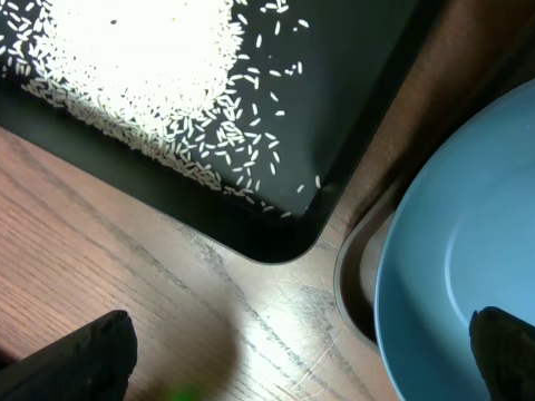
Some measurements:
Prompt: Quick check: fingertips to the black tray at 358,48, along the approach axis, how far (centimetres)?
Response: 12.8

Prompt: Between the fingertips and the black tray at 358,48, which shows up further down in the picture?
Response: the fingertips

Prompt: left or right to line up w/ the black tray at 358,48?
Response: right

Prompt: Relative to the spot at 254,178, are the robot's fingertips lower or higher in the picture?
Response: lower

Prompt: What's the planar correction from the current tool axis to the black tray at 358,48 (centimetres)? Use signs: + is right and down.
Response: [3.0, -6.1]

